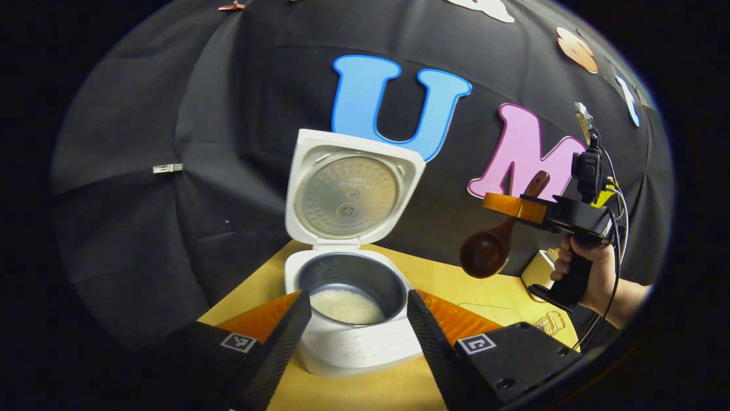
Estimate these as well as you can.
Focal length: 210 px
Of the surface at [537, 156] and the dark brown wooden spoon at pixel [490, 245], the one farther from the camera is the surface at [537, 156].
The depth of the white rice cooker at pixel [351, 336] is 21 centimeters.
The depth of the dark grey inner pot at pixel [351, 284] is 47 centimeters.
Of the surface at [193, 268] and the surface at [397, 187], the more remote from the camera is the surface at [193, 268].
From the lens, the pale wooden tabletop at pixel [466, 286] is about 61 centimeters away.
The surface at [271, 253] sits 78 centimeters from the camera.
